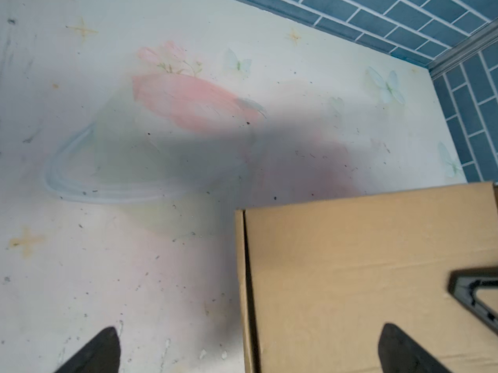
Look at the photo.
### How far ahead, along the approach direction, is the box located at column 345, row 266 from the gripper fingers? Use centimetres.
8.4 cm.

### Where does the box sit, left or right, with respect to the gripper?
Right.

